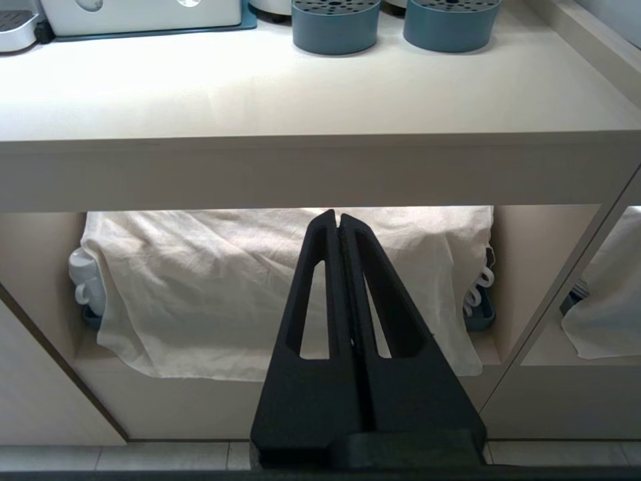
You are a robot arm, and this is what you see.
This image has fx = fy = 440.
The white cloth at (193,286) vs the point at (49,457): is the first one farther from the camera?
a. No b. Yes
a

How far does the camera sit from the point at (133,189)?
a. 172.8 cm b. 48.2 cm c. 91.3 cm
b

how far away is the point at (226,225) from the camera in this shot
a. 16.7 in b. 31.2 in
b

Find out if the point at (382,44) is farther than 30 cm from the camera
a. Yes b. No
a

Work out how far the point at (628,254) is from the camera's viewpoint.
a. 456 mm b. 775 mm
b

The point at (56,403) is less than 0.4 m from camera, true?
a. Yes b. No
b

